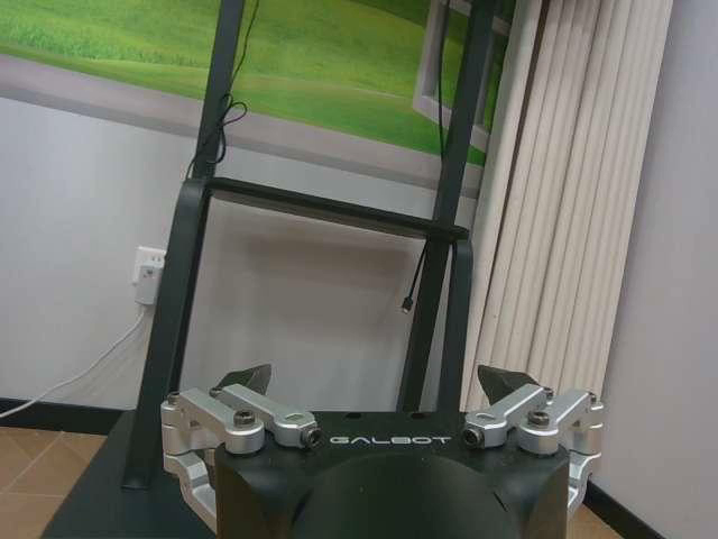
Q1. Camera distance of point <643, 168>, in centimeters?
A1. The depth is 107.5 centimeters.

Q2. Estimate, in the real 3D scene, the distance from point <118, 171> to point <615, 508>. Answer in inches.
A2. Approximately 53.7 inches.

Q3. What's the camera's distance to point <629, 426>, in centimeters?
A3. I'd say 101.4 centimeters.

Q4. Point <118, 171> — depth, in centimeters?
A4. Somewhere near 95.9 centimeters.

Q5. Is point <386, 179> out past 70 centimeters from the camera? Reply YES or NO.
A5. YES

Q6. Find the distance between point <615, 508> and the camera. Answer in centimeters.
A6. Roughly 101.2 centimeters.

